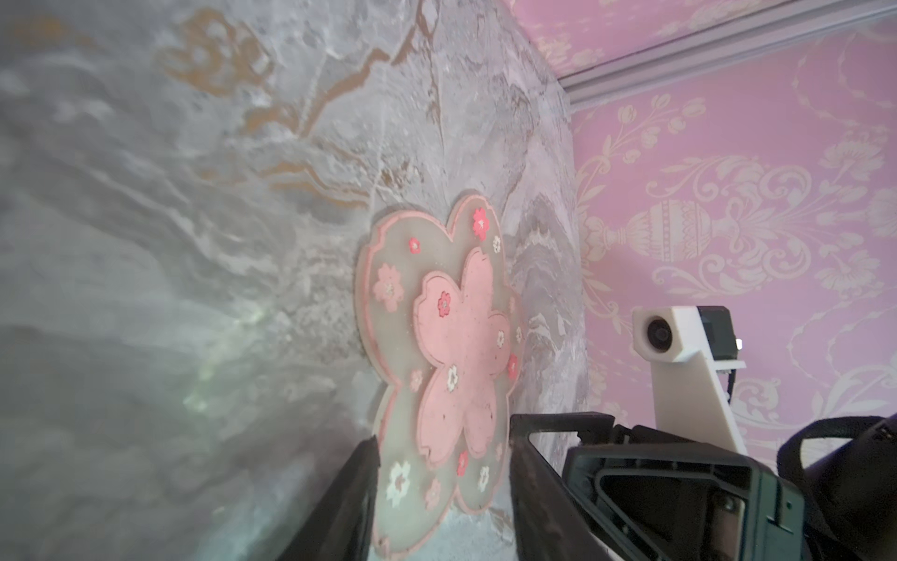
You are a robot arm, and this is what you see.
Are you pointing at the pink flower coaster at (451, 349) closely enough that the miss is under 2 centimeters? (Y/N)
Y
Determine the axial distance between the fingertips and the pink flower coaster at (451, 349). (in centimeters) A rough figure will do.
approximately 6 centimeters
